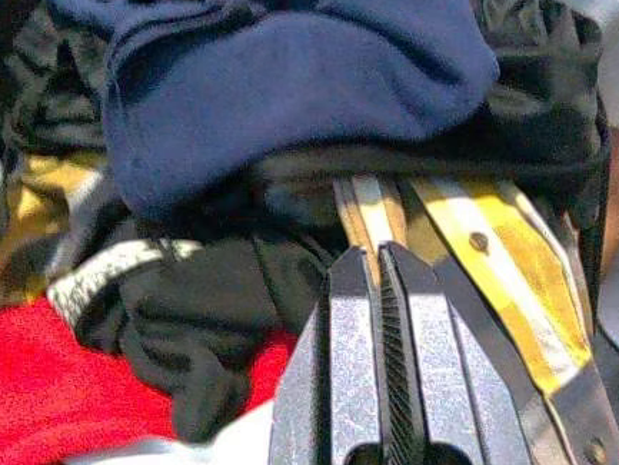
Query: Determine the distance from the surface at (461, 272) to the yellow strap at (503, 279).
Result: 1.7 centimetres
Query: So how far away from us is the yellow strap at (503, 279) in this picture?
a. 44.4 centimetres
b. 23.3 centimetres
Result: b
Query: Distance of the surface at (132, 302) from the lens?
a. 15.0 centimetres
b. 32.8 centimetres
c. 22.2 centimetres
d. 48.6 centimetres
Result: c
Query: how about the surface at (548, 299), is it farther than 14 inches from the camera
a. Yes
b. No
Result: b
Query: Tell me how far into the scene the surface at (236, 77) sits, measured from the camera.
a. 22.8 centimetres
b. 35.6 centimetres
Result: a
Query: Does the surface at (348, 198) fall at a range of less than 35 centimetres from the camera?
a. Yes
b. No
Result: a
